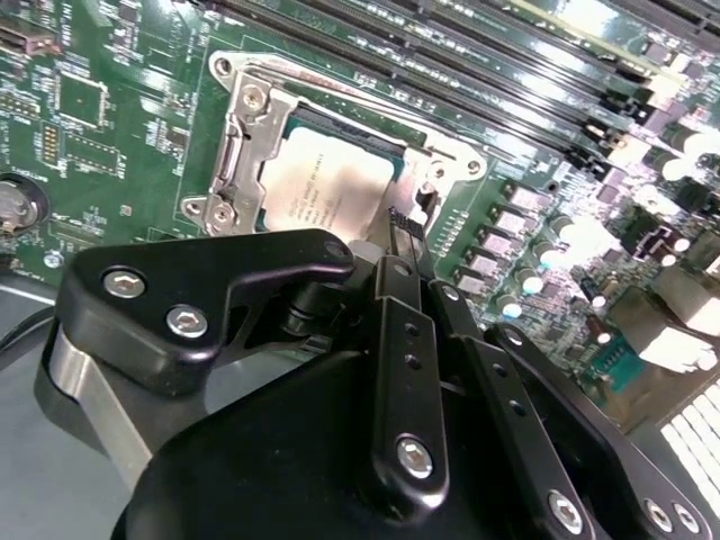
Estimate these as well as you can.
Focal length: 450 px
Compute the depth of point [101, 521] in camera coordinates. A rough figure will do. 0.14 meters
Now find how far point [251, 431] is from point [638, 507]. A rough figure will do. 0.07 meters
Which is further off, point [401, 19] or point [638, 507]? point [401, 19]
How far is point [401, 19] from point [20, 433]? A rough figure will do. 0.18 meters
